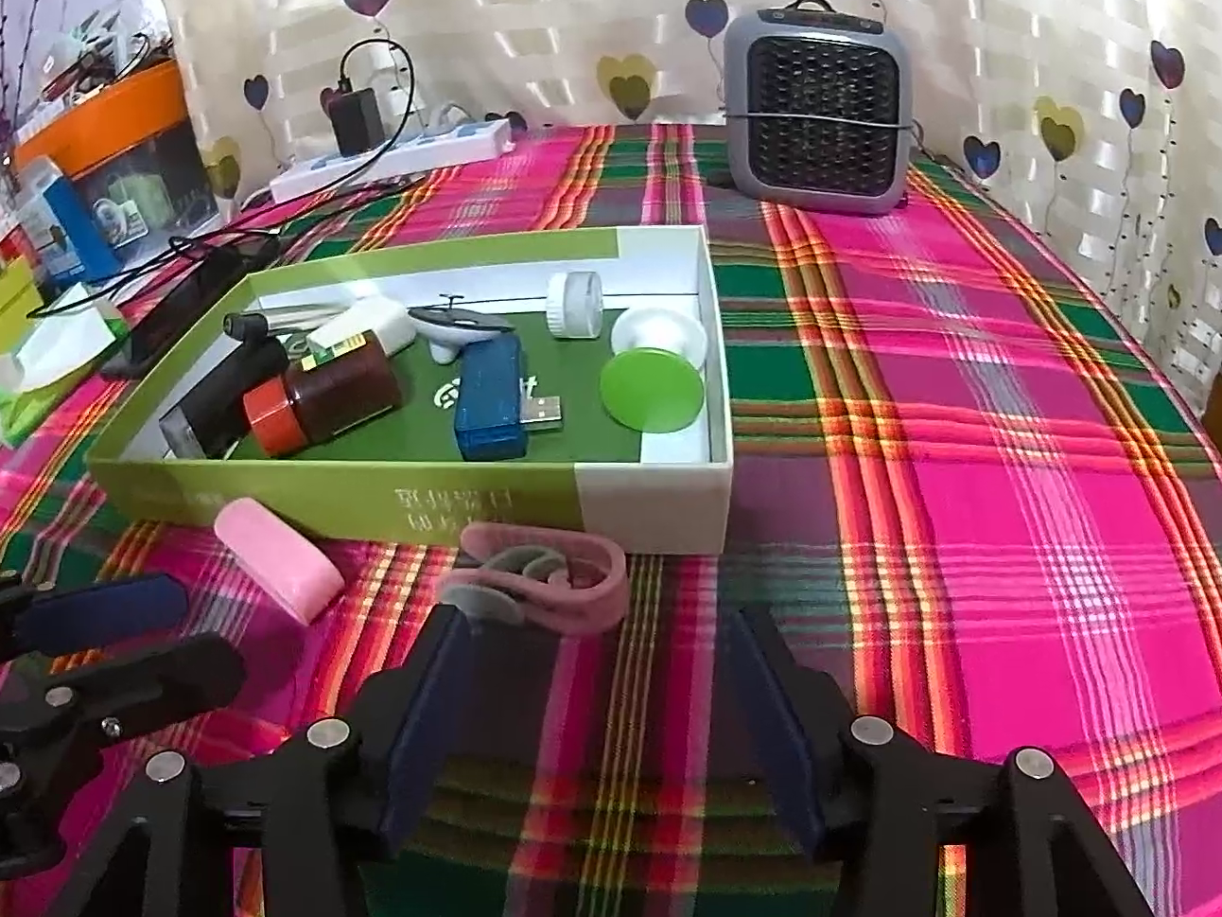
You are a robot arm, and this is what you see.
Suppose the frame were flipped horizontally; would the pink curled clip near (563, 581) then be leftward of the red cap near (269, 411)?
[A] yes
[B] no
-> A
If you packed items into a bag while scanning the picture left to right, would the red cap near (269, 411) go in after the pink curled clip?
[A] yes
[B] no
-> B
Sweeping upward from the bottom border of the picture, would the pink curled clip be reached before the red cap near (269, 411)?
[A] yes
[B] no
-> A
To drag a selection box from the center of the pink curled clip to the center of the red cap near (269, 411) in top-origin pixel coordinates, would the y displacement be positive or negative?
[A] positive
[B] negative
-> B
